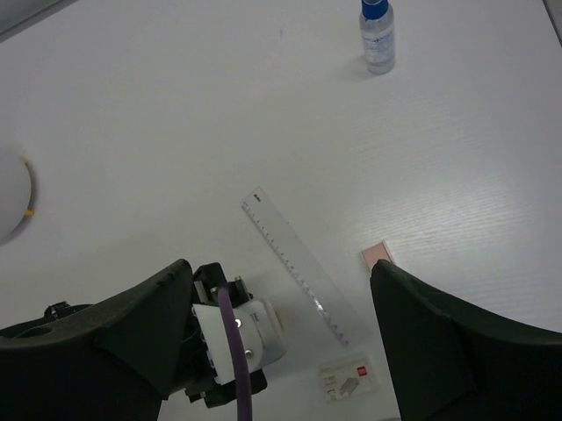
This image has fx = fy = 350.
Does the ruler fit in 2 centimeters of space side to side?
No
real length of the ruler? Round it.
Around 19 centimeters
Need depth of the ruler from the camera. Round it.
Around 37 centimeters
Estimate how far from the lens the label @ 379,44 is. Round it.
Around 33 centimeters
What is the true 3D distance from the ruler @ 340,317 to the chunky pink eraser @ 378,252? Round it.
Around 8 centimeters
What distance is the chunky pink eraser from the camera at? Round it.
Around 36 centimeters
